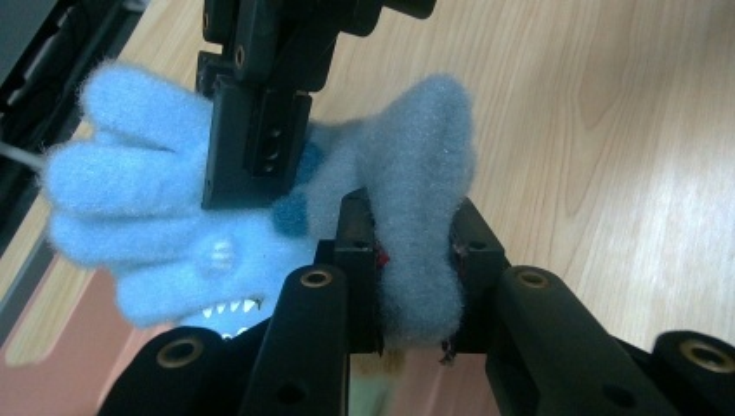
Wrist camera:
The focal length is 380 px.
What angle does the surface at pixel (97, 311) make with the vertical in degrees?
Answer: 4
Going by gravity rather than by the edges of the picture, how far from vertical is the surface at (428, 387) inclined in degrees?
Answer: 89
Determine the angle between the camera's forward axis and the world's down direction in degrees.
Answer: 27
